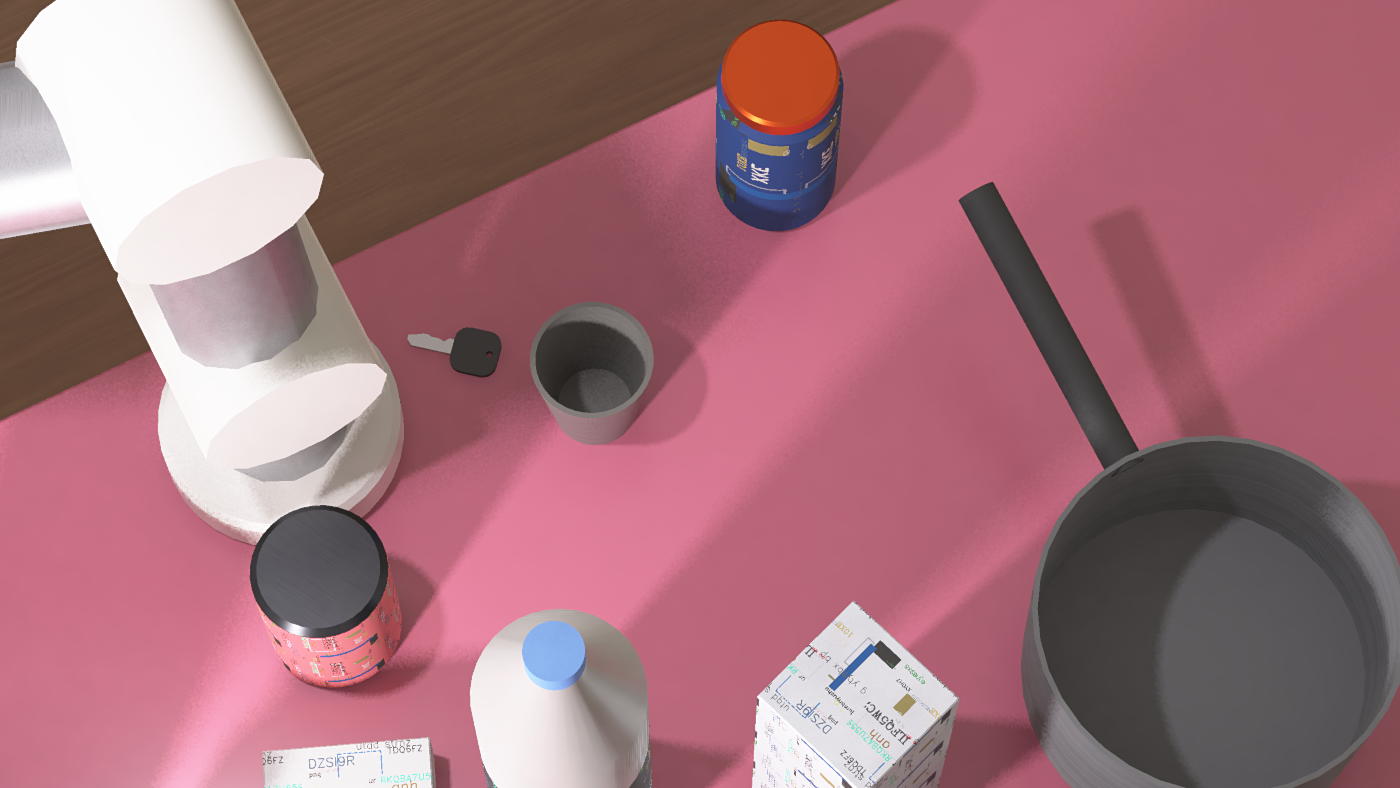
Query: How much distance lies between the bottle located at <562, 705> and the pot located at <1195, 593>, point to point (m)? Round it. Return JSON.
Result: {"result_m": 0.5}
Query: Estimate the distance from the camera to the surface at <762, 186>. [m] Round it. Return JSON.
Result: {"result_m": 2.2}
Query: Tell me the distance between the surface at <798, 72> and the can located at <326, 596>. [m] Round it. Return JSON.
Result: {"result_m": 0.4}
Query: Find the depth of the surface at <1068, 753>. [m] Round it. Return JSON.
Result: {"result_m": 2.1}
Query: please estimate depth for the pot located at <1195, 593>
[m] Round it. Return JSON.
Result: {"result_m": 2.2}
